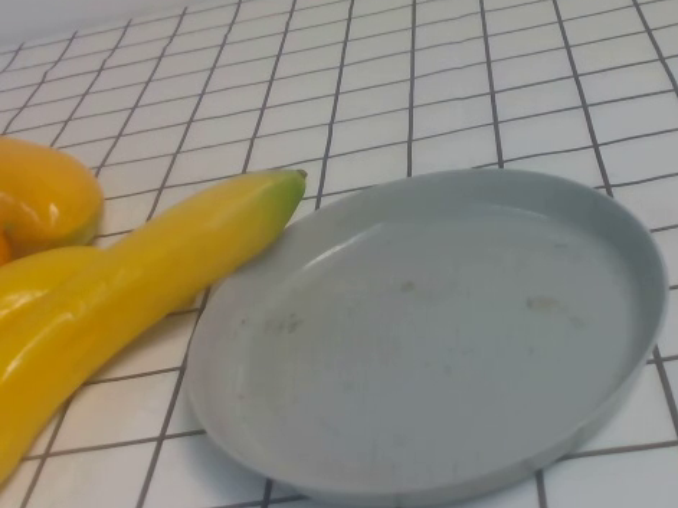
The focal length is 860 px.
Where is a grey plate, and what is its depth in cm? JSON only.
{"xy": [429, 338], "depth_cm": 33.9}
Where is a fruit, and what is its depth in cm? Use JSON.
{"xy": [222, 226], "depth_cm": 36.7}
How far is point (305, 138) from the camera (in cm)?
49.4
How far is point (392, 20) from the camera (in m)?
0.60
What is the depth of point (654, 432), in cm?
28.6
